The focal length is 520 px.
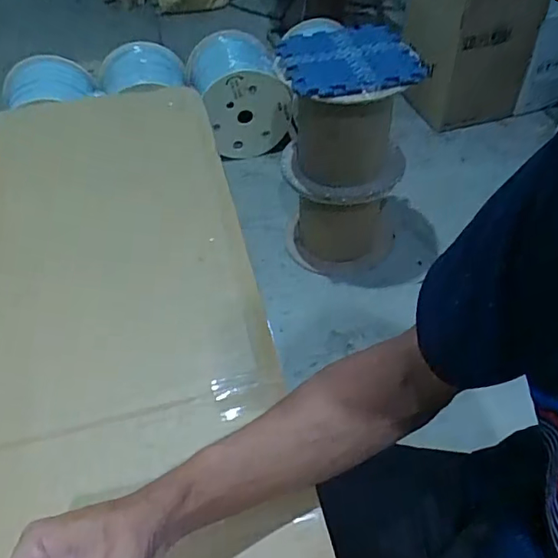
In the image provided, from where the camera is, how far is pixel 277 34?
2587mm

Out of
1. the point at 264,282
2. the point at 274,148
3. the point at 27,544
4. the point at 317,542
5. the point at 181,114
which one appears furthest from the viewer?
the point at 274,148

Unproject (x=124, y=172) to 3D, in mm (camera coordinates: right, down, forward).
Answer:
(-332, -230, 1122)

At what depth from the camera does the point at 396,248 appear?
169.0 cm

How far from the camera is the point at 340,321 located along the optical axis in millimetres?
1521

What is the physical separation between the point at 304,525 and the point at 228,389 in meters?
0.151

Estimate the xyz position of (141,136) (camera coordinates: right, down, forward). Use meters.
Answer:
(-0.276, -0.285, 1.048)

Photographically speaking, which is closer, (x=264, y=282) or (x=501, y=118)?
(x=264, y=282)

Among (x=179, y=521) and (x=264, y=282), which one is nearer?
(x=179, y=521)

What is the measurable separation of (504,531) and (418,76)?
106.7cm

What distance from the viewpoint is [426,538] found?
1.603ft

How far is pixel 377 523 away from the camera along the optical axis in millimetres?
520

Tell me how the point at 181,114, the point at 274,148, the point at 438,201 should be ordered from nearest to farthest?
the point at 181,114
the point at 438,201
the point at 274,148

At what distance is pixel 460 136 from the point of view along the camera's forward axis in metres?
2.032

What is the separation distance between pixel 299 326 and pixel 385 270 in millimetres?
342

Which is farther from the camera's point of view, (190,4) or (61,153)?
(190,4)

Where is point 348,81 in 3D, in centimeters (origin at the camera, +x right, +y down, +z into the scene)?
(15.9, -45.2, 119.6)

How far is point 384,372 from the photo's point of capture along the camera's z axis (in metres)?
0.437

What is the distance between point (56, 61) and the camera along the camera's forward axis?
1711mm

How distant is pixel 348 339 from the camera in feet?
4.926

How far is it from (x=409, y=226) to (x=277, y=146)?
2.068 feet

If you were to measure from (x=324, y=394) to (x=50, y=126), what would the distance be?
2.719ft

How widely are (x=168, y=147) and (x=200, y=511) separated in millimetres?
854
